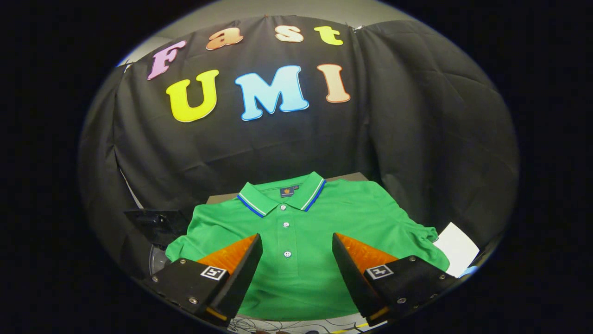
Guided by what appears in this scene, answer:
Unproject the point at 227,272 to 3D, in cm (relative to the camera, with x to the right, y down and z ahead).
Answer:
(-4.6, 7.2, 6.7)

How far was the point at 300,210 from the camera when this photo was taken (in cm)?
25.2

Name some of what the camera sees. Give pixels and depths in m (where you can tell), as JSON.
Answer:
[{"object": "grey table", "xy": [345, 176]}, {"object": "white sheet", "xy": [456, 248]}, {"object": "green polo shirt", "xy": [296, 222], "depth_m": 0.226}]

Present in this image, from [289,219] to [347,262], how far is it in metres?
0.15

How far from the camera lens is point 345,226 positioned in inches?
8.23

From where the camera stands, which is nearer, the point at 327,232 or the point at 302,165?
the point at 327,232

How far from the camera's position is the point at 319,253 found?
6.67 inches

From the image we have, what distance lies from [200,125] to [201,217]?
669 mm

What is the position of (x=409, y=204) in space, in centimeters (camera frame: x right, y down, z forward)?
(68.5, 22.5, 75.2)

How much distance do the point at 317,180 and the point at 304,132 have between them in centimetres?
55.4

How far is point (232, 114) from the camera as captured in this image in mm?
676

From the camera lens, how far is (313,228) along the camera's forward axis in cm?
21.3

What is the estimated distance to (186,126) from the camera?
602mm

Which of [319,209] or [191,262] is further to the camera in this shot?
[319,209]

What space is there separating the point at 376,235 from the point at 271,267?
0.15m

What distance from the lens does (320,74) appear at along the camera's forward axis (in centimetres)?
65.9

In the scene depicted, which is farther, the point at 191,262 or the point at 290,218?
the point at 290,218

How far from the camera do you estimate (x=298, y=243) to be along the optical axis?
7.39 inches
